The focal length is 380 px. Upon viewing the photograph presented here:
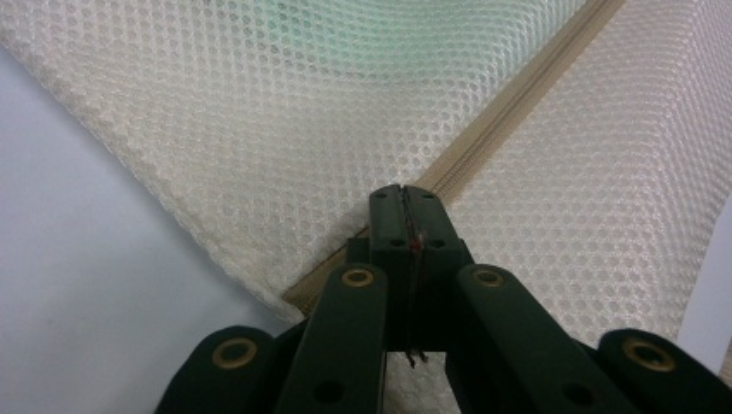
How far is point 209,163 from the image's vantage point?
113 millimetres

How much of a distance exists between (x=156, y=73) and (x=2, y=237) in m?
0.064

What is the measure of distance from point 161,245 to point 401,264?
0.232ft

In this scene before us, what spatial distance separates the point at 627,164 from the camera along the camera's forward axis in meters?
0.125

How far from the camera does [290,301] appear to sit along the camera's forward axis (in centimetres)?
8.9

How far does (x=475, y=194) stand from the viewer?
11.6 centimetres

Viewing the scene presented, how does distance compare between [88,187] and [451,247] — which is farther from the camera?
[88,187]

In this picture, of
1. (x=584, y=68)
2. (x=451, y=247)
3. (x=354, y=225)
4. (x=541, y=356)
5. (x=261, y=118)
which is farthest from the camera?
(x=584, y=68)

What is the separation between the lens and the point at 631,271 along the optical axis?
0.106 meters

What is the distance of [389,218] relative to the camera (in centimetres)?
8.8

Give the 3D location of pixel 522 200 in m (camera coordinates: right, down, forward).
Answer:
(0.048, -0.002, 0.116)

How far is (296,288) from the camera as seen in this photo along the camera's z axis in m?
0.090

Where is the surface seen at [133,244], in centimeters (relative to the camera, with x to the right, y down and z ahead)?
(-6.5, 1.0, 10.4)

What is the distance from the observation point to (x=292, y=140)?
0.110 meters

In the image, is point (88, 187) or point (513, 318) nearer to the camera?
point (513, 318)

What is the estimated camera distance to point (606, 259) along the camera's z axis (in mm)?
107

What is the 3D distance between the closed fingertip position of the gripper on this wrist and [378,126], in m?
0.033

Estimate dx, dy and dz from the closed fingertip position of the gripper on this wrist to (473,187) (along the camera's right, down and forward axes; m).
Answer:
(0.024, -0.014, 0.004)

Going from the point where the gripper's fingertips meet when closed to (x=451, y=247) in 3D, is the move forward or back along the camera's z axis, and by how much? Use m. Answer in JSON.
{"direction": "back", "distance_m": 0.036}

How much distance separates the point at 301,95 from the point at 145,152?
0.171ft

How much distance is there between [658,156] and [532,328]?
12.2cm

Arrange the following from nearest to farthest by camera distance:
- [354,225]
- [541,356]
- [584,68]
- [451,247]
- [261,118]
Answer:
[541,356] → [451,247] → [354,225] → [261,118] → [584,68]

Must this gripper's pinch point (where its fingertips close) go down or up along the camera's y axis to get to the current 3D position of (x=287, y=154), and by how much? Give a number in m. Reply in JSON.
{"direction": "up", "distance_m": 0.022}

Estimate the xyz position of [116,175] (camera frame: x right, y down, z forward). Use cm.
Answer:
(-7.4, -1.0, 11.1)

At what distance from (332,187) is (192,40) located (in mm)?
77

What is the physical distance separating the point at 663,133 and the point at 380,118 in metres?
0.113
